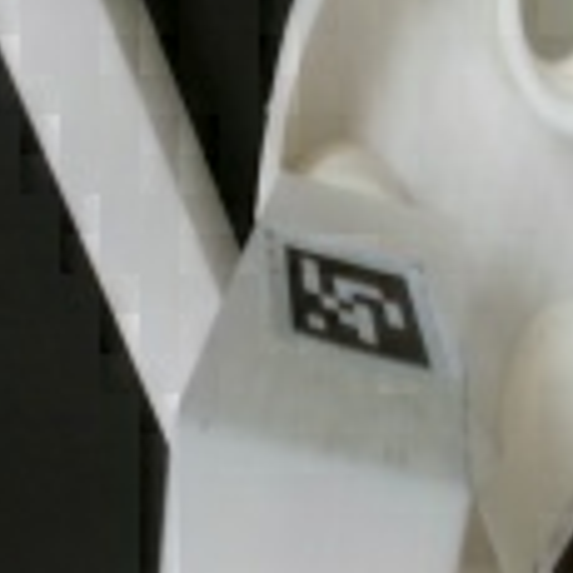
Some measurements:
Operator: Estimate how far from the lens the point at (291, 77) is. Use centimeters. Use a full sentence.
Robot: Relative to the camera, the point at (291, 77) sits at a depth of 15.5 cm.
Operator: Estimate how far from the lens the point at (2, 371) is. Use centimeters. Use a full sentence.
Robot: Measured from the camera, the point at (2, 371) is 19.9 cm away.
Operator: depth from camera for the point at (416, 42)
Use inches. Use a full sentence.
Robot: The camera sees the point at (416, 42) at a depth of 6.8 in.
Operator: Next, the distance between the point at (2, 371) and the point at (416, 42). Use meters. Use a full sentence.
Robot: The distance separating the point at (2, 371) and the point at (416, 42) is roughly 0.112 m.
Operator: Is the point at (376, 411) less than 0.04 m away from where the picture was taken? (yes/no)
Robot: no
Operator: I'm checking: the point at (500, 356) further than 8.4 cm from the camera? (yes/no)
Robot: yes
